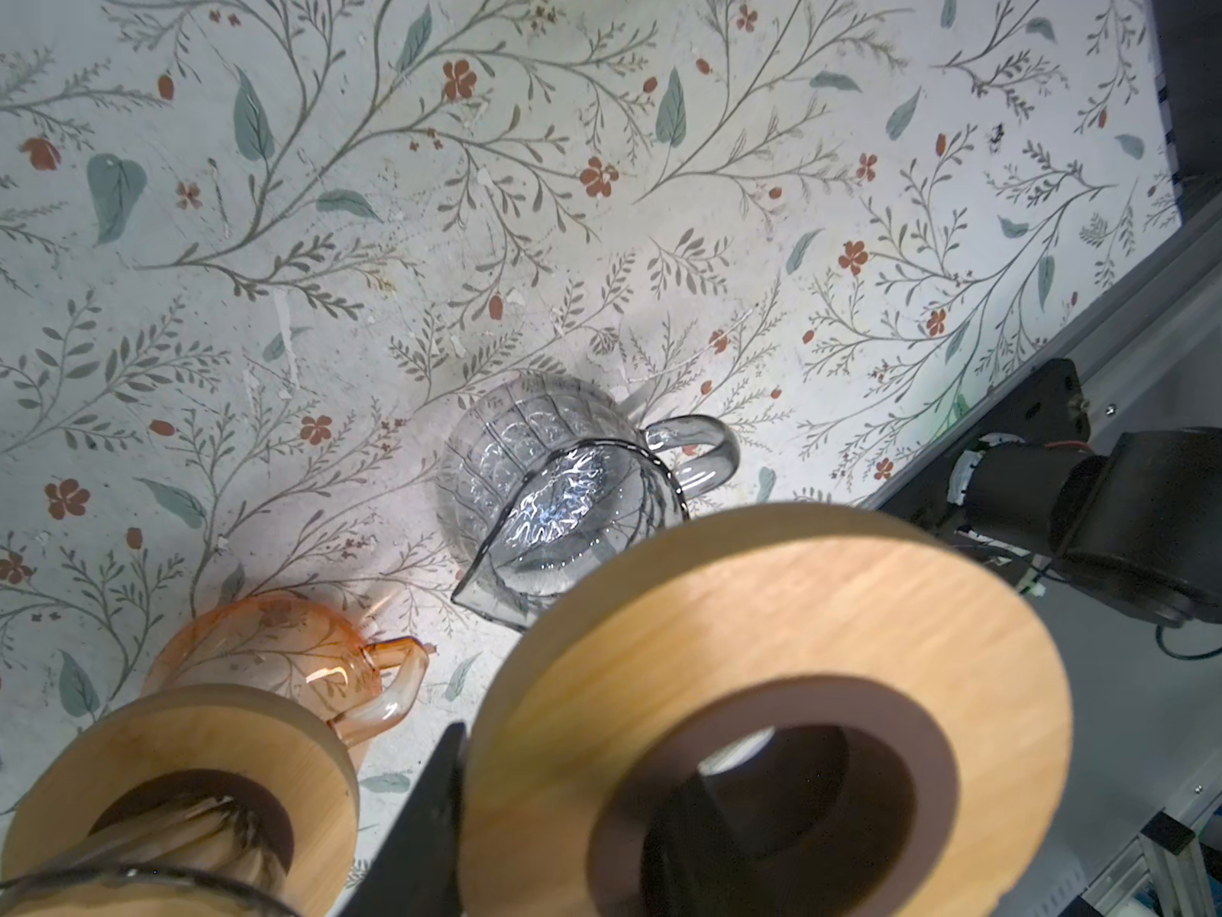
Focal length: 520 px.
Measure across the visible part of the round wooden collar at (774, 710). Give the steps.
Physical span ≈ 9.2 cm
Edge pixels: (480, 710), (1070, 710)
Span in the image = 1070 - 480 = 590 px
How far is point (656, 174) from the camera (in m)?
0.27
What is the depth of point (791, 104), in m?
0.28
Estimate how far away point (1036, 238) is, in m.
0.34
